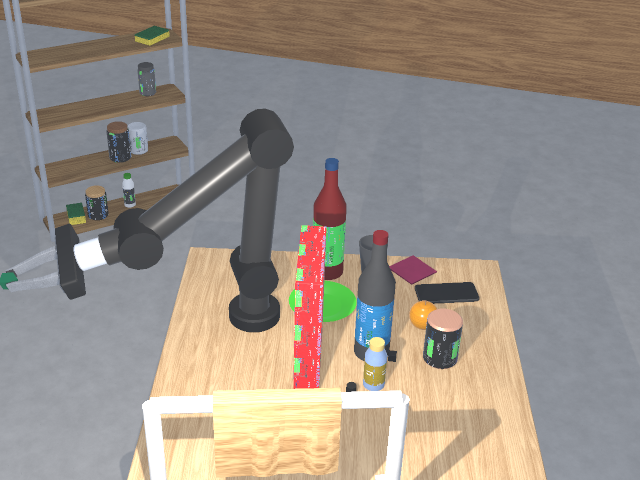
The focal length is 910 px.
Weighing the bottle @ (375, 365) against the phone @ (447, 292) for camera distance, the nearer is the bottle.
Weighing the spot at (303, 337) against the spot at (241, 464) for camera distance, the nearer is the spot at (241, 464).
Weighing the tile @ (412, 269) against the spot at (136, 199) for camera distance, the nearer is the tile @ (412, 269).
